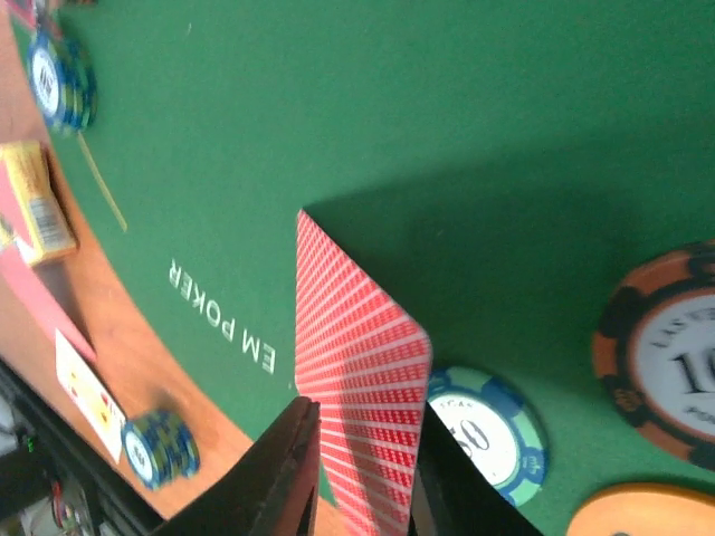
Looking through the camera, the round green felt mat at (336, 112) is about 11.8 centimeters away.
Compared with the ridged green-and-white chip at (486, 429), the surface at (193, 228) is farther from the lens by 6.6 centimeters.
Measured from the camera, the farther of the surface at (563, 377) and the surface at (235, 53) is the surface at (235, 53).
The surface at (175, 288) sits 19.7 centimeters from the camera.
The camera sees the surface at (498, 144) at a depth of 9.4 centimeters.
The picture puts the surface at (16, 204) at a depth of 25.0 centimeters.
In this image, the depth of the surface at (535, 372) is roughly 10.1 centimeters.
